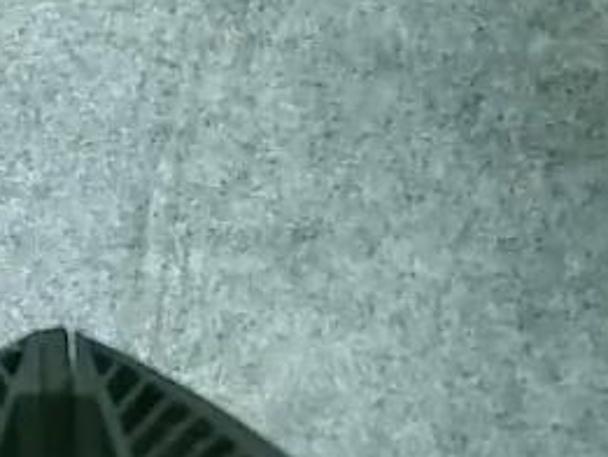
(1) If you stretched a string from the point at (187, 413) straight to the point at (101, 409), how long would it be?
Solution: They're about 1.1 cm apart.
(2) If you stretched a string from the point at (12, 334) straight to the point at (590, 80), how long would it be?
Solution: They're about 16.2 cm apart.
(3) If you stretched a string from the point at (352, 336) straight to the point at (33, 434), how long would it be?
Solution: They're about 16.7 cm apart.
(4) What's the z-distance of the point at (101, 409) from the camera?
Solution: Roughly 11.6 cm from the viewpoint.
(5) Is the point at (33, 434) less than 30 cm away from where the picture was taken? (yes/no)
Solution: Yes.
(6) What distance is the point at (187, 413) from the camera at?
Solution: I'd estimate 11.3 cm.
